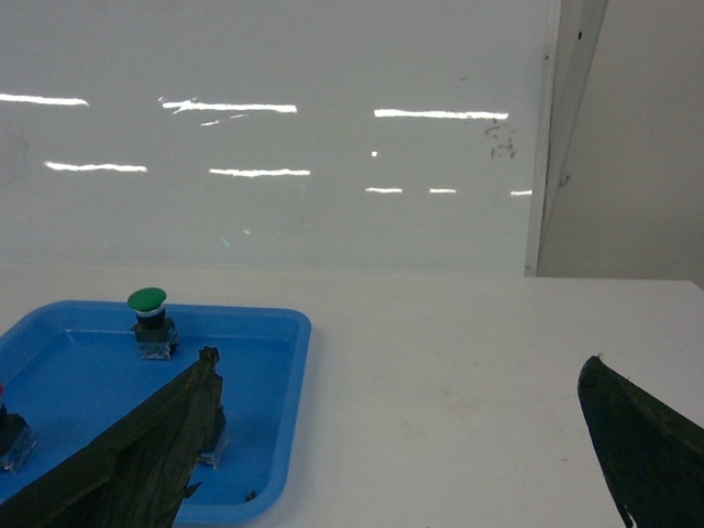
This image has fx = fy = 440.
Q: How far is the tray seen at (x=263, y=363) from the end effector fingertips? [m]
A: 0.417 m
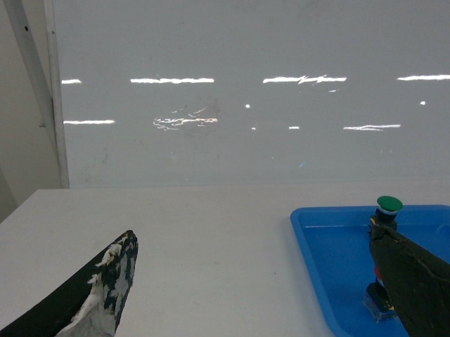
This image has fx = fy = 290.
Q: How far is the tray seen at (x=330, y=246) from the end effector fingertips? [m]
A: 0.430 m
